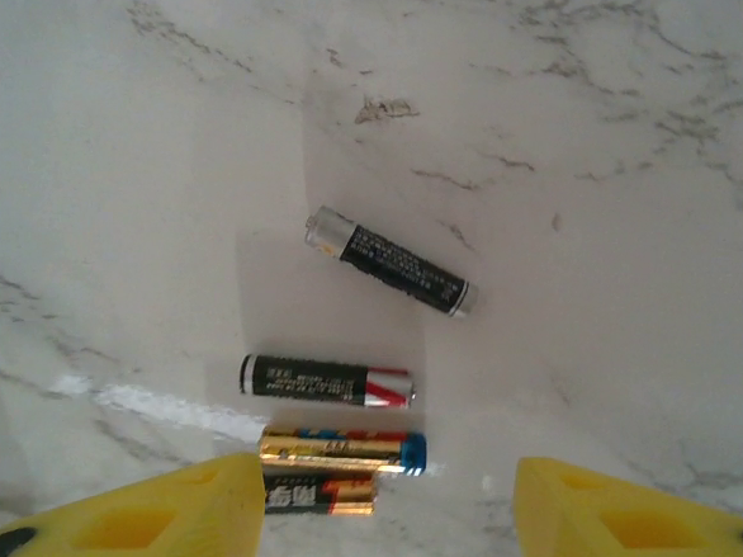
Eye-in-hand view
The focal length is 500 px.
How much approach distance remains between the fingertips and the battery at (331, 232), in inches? Estimated 1.5 in.
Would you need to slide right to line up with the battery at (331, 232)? no
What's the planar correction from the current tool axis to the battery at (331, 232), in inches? It's 0.5 in to the left and 1.4 in up in the gripper's frame.
